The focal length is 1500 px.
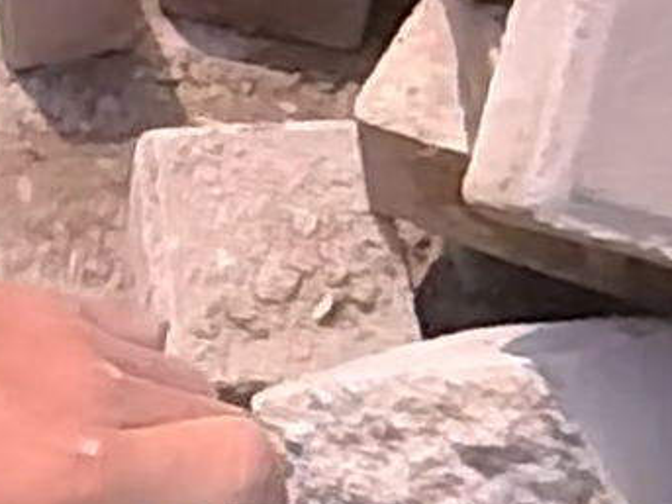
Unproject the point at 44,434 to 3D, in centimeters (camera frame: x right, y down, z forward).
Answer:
(-6.3, 3.9, 32.1)

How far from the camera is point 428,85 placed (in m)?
0.588

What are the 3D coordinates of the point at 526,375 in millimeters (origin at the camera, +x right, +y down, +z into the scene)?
(59, 39, 483)

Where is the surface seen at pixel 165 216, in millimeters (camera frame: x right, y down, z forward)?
(-70, -14, 613)

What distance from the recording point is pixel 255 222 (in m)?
0.615

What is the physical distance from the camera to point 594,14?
1.386 feet

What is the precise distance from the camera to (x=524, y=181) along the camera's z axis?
0.428 m

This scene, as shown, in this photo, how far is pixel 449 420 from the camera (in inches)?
19.44

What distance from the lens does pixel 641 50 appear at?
424 millimetres

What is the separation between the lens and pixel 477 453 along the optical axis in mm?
493

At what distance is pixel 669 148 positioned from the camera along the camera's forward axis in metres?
0.430

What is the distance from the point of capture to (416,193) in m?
0.599
